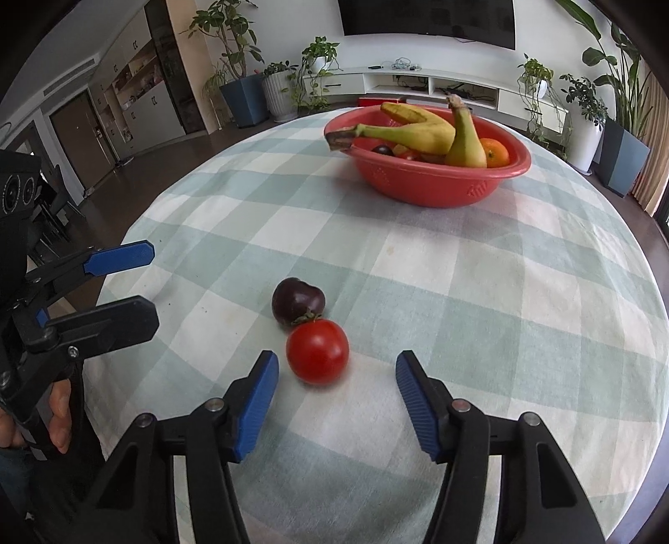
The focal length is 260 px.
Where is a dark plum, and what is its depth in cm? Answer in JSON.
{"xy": [298, 301], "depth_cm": 13.8}
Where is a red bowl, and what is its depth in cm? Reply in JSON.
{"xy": [431, 184], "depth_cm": 16.3}
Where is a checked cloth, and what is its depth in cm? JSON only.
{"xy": [481, 293], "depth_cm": 14.6}
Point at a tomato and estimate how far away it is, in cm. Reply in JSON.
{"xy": [318, 352], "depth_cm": 11.5}
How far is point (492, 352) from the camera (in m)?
0.123
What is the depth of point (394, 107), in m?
0.218
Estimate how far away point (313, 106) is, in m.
1.720
